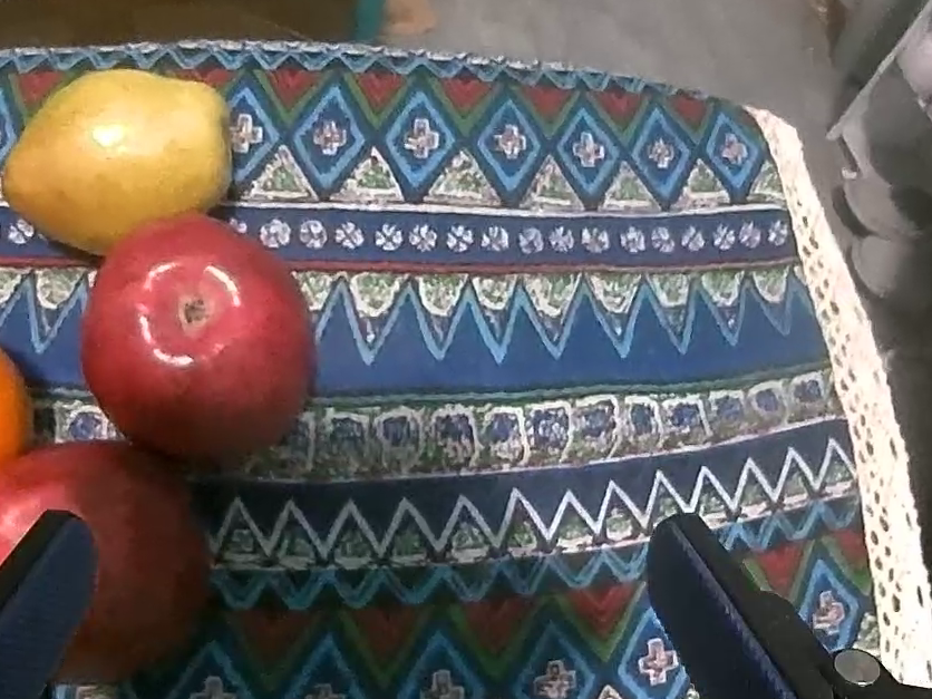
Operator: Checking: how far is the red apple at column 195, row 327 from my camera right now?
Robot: ~17.7 cm.
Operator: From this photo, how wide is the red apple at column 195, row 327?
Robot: ~6.7 cm.
